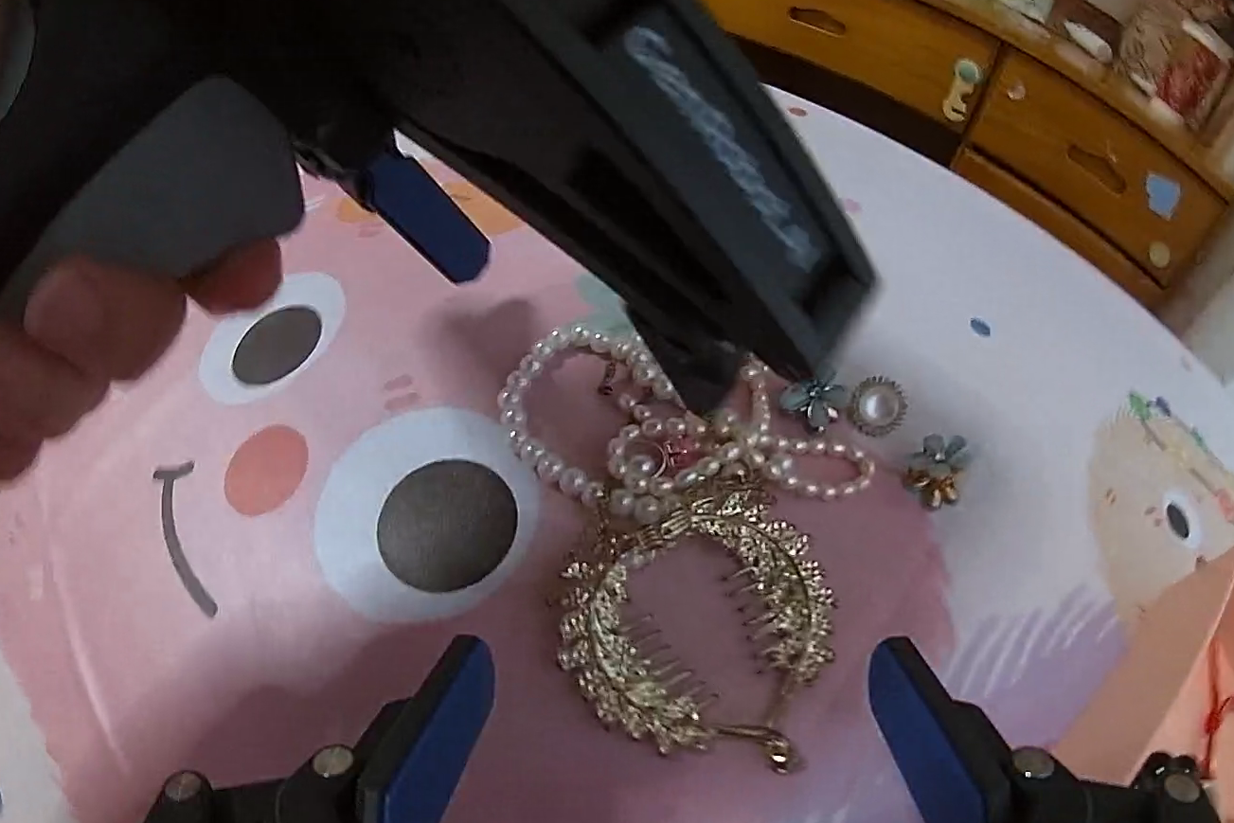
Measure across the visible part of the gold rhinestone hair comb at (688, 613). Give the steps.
Actual size ≈ 7.2 cm
Endpoints: (563, 594), (830, 636)
Size in pixels = √((830 − 563)² + (636 − 594)²) = 270 px
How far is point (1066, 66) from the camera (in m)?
0.43
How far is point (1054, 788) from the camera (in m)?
0.06
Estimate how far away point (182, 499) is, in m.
0.14
